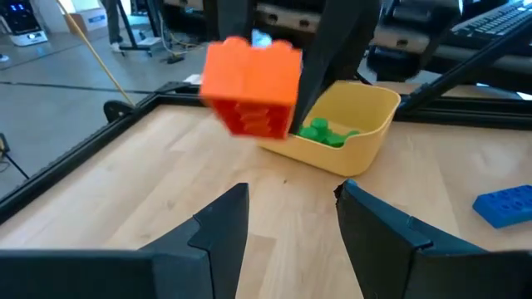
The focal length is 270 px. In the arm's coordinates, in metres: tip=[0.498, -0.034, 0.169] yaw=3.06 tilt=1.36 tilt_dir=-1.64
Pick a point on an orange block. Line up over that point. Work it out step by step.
Orange block: at (251, 88)
Where the gripper would land: (293, 198)
Offset right in the image ≈ -0.013 m
Offset up in the image ≈ 0.005 m
Image right, in the arm's axes = (cos(yaw), sin(yaw)) = (cos(3.06), sin(3.06)) = (-0.997, 0.082)
Image up, in the arm's axes = (-sin(yaw), cos(yaw)) = (-0.082, -0.997)
Move = offset right × image right + offset up × image up = -0.013 × (-0.997, 0.082) + 0.005 × (-0.082, -0.997) = (0.013, -0.006) m
Target = tip + move = (0.498, -0.034) + (0.013, -0.006) = (0.511, -0.040) m
Distance to move = √(0.013² + (-0.006)²) = 0.014 m
Already lined up (within 0.02 m)? 0.014 < 0.02, so yes
